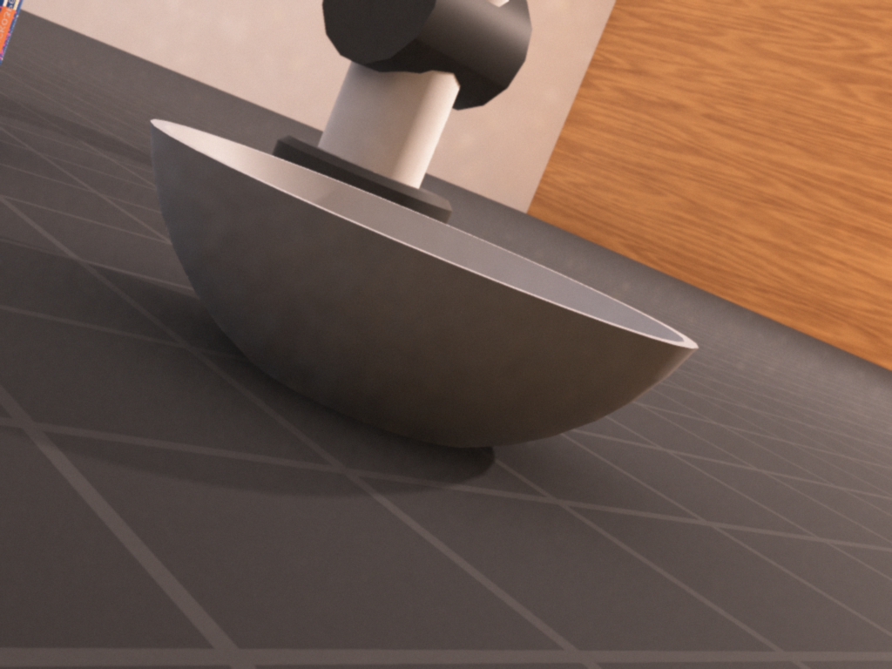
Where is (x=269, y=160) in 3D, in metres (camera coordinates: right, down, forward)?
(-0.042, -0.042, 0.285)

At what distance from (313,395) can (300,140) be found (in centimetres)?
37.1

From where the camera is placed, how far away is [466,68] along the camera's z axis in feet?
1.91

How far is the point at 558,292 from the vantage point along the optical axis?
293 mm

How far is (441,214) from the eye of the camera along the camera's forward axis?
23.18 inches

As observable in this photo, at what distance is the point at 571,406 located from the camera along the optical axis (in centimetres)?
21.7

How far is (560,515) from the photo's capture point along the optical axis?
218 mm

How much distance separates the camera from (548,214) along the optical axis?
459.0 centimetres

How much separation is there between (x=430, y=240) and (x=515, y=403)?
101mm

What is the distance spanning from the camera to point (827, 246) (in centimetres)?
374.0

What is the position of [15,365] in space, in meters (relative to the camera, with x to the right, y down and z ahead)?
(-0.063, 0.005, 0.174)

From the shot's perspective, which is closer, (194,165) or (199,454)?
(199,454)

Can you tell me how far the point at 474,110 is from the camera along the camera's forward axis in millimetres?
4315

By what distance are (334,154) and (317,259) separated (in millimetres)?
398

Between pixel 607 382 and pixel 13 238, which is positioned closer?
pixel 607 382

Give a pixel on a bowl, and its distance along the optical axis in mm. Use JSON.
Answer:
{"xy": [395, 304], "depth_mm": 195}

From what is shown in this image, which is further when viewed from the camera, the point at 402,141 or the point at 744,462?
the point at 402,141

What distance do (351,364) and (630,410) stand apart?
7.96 inches
